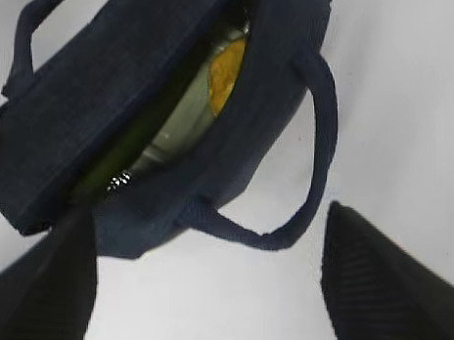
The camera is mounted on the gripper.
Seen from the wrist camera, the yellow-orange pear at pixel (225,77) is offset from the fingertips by 1 cm to the right.
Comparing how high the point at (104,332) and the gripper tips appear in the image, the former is lower.
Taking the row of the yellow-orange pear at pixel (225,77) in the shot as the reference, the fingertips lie below it.
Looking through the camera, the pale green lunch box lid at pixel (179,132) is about 25 cm away.
